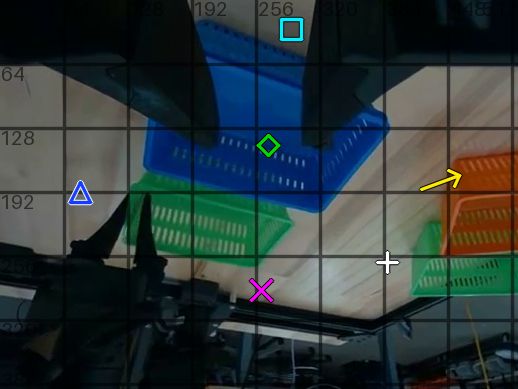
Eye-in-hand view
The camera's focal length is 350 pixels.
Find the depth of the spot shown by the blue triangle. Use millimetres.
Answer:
About 439 millimetres.
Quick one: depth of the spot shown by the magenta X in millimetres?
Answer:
About 647 millimetres.
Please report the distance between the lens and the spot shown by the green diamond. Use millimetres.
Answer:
About 335 millimetres.
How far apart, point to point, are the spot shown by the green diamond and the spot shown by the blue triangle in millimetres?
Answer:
About 251 millimetres.
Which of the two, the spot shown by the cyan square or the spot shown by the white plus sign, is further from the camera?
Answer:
The spot shown by the white plus sign.
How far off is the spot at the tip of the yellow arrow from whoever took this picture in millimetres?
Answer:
About 324 millimetres.
